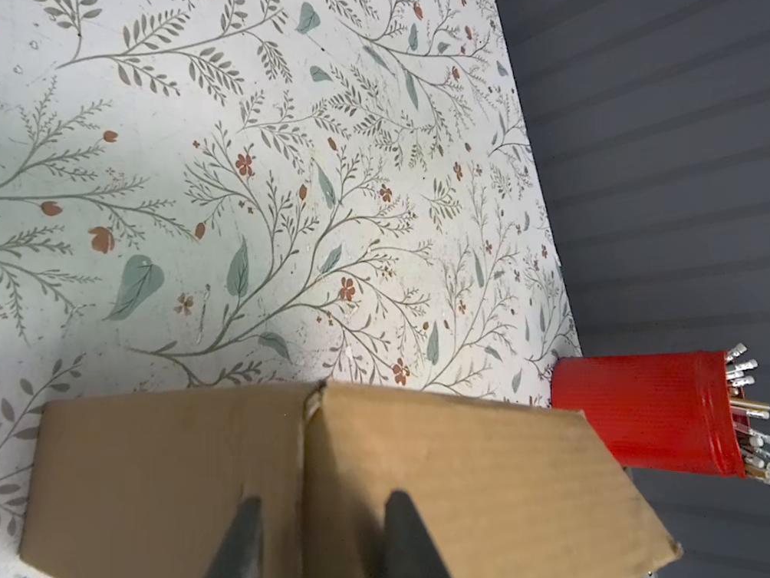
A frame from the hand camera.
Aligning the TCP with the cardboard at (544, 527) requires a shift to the right.
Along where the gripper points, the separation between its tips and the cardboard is 1.0 in.
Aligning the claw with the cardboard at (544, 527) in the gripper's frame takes 2.3 in right and 1.5 in down.
